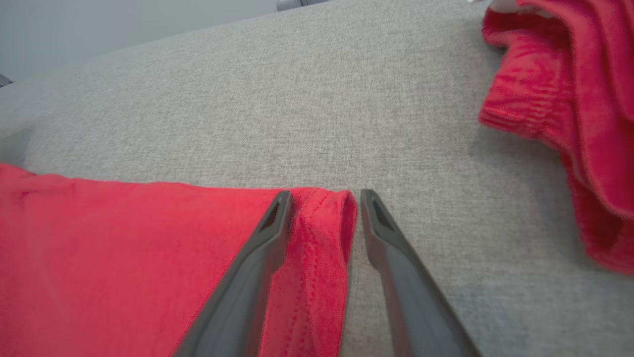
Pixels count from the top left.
Prompt: What depth does the camera see the red hem located at (x=321, y=232) at? I need it in cm.
Response: 9.2 cm

Prompt: What depth does the camera see the point at (x=200, y=216) at? I need it in cm.
Response: 11.0 cm

Prompt: What depth does the camera see the point at (x=394, y=253) at? I need it in cm.
Response: 7.3 cm

Prompt: What depth does the camera see the point at (x=570, y=265) at? I need it in cm.
Response: 7.4 cm

